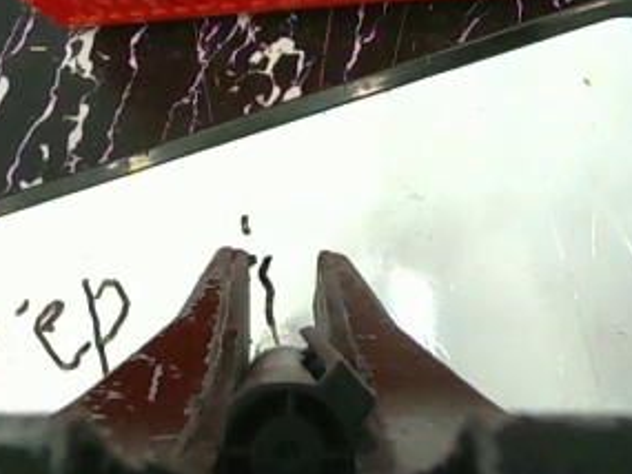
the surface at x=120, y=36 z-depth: 19.0 inches
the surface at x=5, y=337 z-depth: 10.5 inches
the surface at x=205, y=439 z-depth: 3.1 inches
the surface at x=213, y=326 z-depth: 4.3 inches
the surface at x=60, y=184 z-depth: 9.9 inches
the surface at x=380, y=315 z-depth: 4.5 inches
